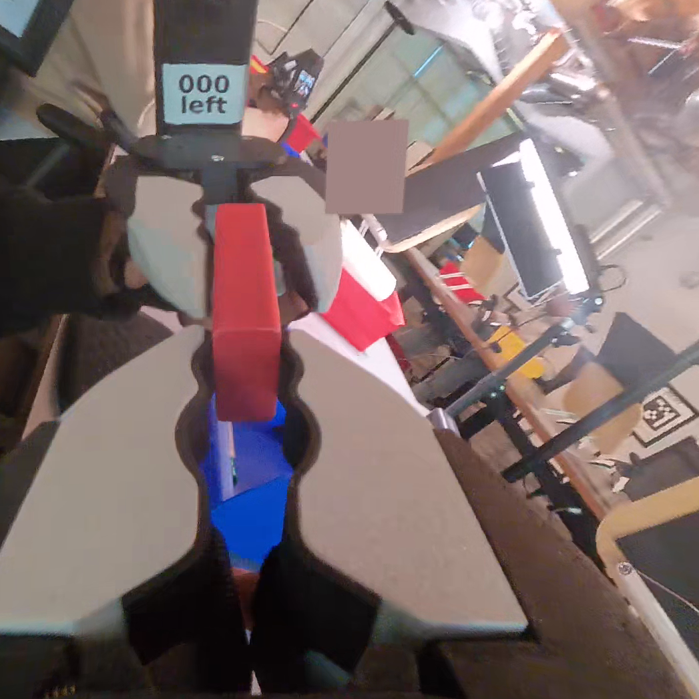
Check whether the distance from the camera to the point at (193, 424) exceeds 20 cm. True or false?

false

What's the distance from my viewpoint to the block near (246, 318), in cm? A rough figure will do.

12

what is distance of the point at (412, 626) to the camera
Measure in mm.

65

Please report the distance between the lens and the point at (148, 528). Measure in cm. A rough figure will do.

7

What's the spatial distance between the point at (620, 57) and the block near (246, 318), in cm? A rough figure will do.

619

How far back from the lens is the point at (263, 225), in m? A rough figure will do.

0.15

